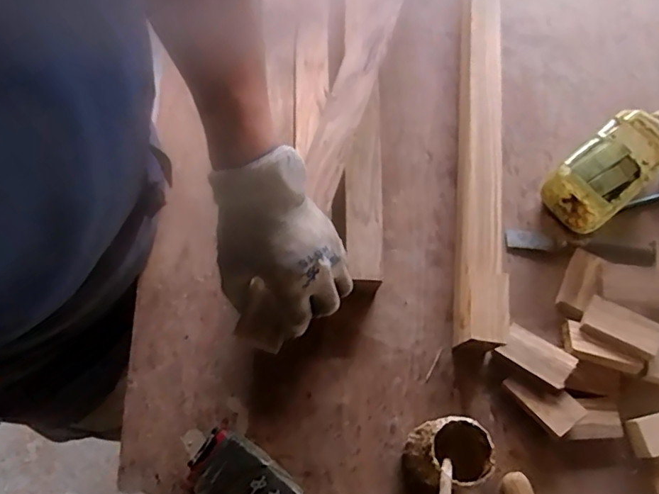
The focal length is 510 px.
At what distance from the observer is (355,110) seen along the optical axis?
0.584 m

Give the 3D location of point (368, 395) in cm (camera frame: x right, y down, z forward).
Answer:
(4.4, 16.9, 56.3)

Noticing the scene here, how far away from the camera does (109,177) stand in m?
0.313

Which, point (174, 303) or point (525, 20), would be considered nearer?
point (174, 303)

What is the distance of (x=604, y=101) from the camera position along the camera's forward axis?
758 mm

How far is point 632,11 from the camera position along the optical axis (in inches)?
32.24

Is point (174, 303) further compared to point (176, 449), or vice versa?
point (174, 303)

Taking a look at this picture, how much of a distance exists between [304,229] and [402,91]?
16.02 inches

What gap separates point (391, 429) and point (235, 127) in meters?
0.359

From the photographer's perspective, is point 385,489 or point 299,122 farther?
point 299,122

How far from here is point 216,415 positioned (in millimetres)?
534

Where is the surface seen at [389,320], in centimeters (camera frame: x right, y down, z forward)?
(7.2, 8.9, 60.3)

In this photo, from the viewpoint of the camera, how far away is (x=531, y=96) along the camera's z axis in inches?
29.67

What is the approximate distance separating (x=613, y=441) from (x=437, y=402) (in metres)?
0.205

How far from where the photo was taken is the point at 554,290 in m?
0.628

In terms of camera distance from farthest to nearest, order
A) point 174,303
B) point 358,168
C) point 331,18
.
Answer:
point 331,18, point 358,168, point 174,303

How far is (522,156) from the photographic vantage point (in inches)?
27.96

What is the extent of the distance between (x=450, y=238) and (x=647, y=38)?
1.566ft

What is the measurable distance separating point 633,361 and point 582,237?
17.0 cm

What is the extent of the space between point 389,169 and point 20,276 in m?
0.487

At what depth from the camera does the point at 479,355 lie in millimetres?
596

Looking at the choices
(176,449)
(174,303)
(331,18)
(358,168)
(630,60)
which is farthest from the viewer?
(630,60)

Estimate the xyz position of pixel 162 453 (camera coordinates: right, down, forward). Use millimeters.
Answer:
(-174, 217, 513)
